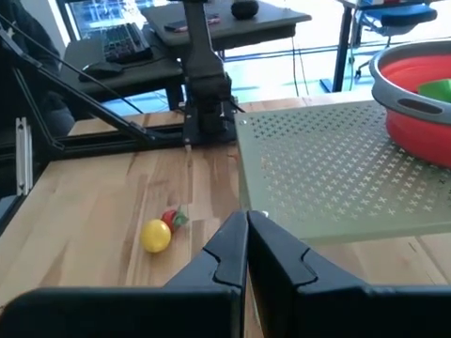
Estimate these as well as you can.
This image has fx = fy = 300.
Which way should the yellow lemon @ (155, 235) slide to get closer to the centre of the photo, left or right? right
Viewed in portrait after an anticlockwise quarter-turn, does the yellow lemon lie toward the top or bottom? bottom
